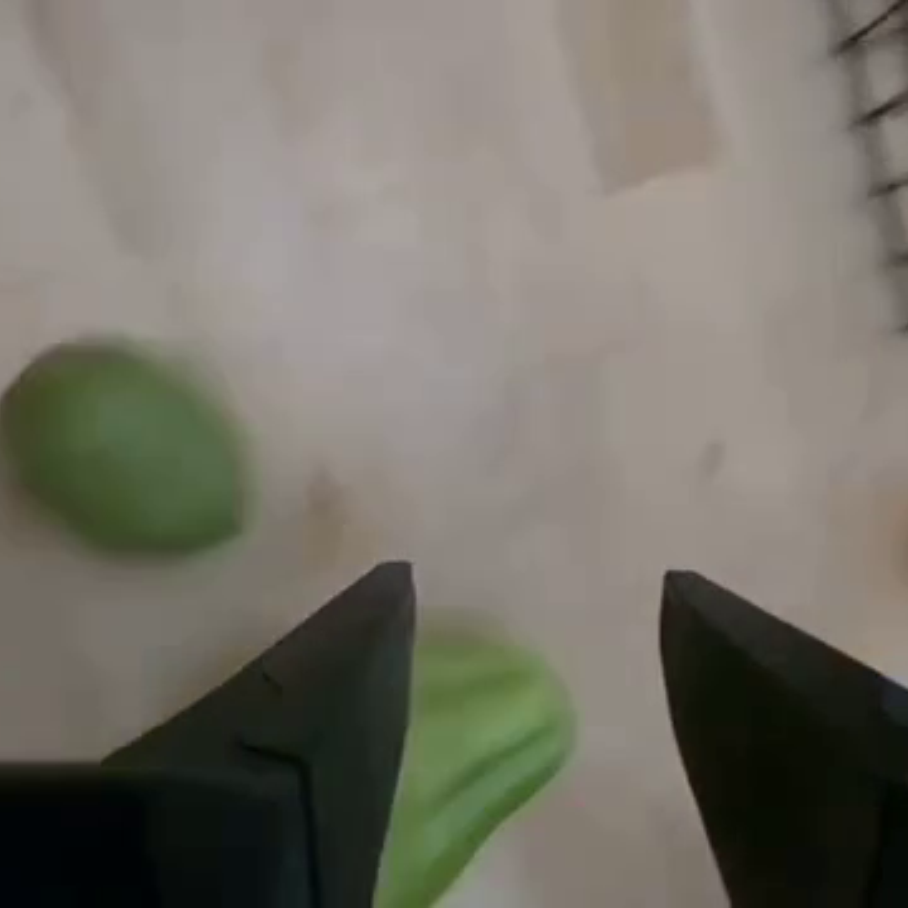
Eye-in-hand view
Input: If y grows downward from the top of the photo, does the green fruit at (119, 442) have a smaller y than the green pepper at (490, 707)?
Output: yes
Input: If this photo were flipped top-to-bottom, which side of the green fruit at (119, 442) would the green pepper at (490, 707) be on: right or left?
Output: right
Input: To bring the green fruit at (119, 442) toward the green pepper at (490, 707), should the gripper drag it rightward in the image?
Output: yes
